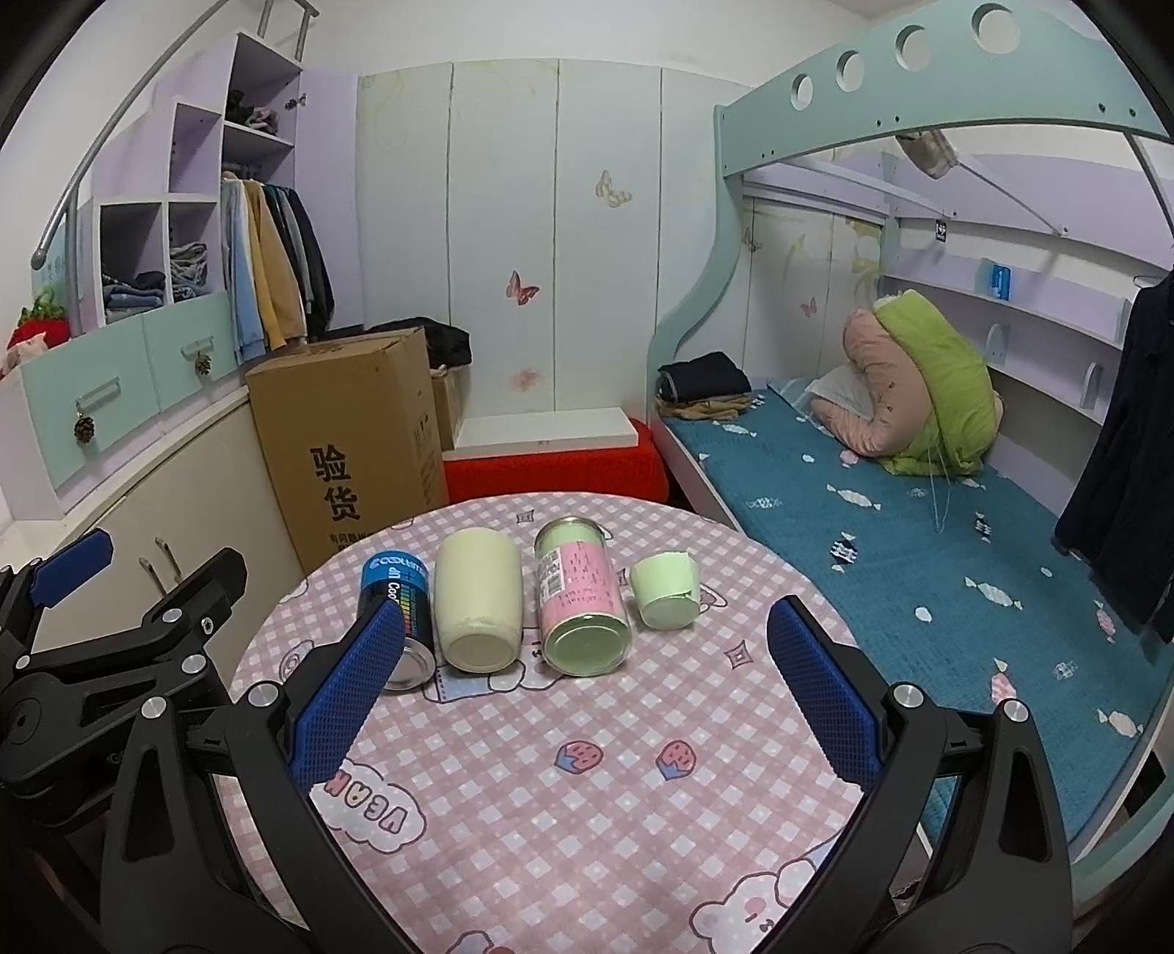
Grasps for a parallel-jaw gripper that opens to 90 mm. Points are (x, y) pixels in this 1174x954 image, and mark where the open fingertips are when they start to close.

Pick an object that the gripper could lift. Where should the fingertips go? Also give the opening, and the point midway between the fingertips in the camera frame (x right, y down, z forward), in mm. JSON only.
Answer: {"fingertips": [[428, 592], [531, 587]], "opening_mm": 88, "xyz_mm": [-90, 97, 355]}

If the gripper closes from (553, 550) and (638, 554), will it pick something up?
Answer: No

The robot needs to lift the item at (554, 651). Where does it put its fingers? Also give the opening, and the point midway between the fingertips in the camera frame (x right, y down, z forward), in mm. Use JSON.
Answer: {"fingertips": [[531, 598], [623, 583]], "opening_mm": 79, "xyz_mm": [-8, 99, 369]}

